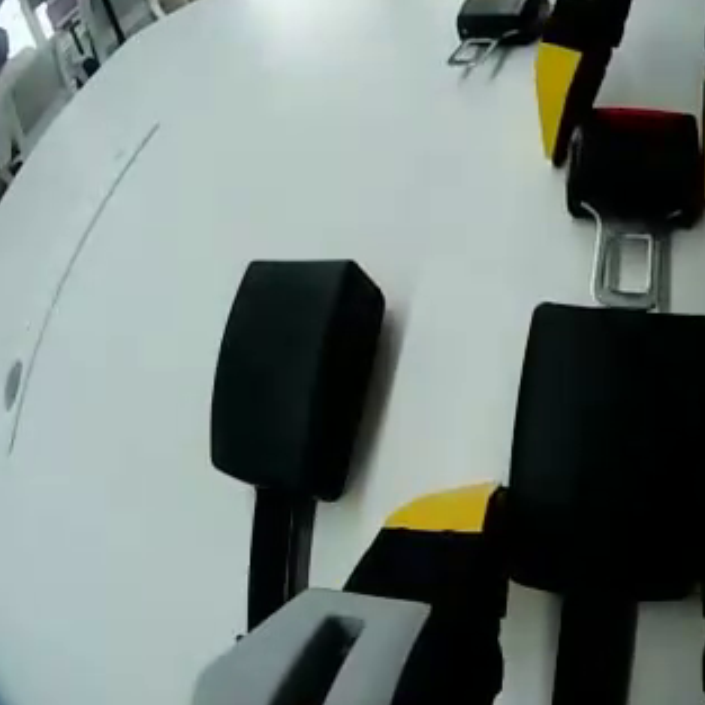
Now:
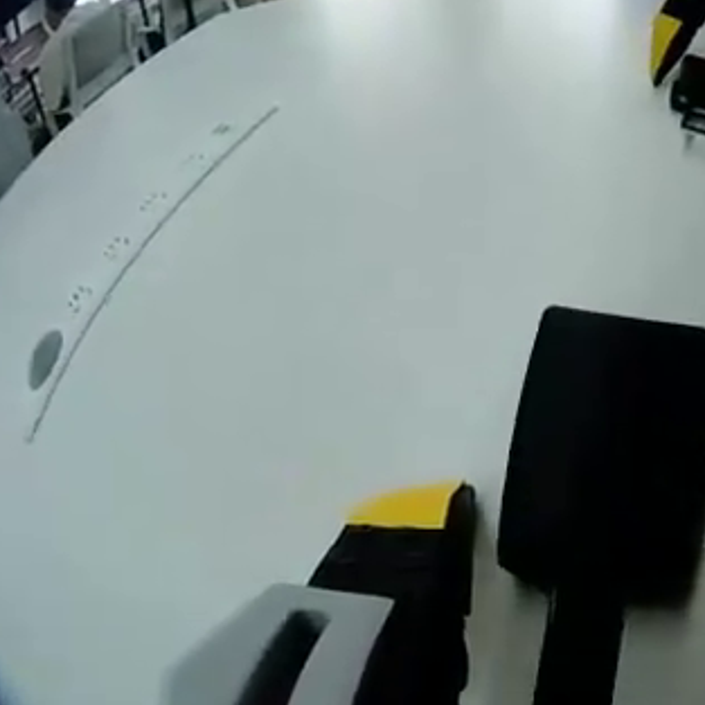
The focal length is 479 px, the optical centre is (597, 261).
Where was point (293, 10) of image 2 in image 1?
[190, 16]
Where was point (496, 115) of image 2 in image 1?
[312, 85]
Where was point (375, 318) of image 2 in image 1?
[196, 285]
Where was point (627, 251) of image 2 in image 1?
[377, 189]
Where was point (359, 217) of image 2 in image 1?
[197, 204]
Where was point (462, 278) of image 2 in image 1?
[253, 239]
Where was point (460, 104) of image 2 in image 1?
[288, 82]
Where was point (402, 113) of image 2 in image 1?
[243, 102]
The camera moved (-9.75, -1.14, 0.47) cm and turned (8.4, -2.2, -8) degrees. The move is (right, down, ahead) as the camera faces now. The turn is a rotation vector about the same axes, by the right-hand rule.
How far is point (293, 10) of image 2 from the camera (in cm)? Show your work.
Match in image 1: (190, 16)
Lens distortion: too large to triangulate
Depth by eye: about 51.2 cm
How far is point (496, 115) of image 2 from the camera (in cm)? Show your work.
Match in image 1: (312, 85)
Lens distortion: too large to triangulate
Depth by eye: about 26.9 cm
